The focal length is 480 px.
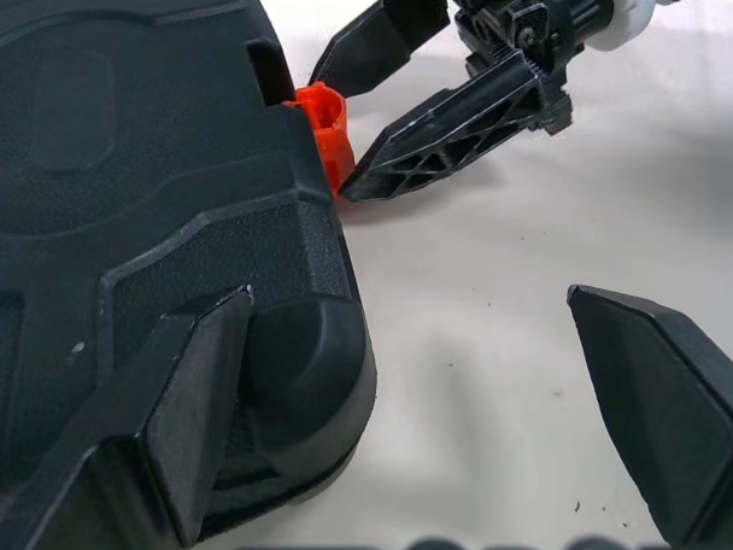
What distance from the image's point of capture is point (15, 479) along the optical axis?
87 millimetres

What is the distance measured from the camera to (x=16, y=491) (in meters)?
0.087

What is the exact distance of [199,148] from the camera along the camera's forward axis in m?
0.134

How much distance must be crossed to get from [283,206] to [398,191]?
0.211ft

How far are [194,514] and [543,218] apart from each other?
0.530ft

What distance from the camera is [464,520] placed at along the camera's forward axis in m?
0.127

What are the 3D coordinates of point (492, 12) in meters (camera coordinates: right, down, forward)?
(0.042, -0.089, 0.158)

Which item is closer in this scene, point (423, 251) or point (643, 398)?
point (643, 398)

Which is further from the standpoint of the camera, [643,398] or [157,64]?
[157,64]

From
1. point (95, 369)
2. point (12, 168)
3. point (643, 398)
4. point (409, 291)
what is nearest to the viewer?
point (643, 398)

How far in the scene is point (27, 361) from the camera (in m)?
0.100

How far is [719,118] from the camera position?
0.223 m

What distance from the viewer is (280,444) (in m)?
0.098

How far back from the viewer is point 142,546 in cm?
6.2

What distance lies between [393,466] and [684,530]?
8.0cm

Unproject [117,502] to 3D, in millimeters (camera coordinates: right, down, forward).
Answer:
(-31, 28, 59)

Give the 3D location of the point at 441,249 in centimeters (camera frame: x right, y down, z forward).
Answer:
(2.8, -1.0, 17.8)

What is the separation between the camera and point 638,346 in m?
0.077

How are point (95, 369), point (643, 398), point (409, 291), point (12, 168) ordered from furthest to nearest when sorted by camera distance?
1. point (409, 291)
2. point (12, 168)
3. point (95, 369)
4. point (643, 398)

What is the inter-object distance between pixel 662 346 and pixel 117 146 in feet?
0.459

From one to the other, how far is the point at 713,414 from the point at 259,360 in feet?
0.258

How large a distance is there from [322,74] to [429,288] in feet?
0.356

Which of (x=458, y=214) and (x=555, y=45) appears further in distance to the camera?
(x=458, y=214)
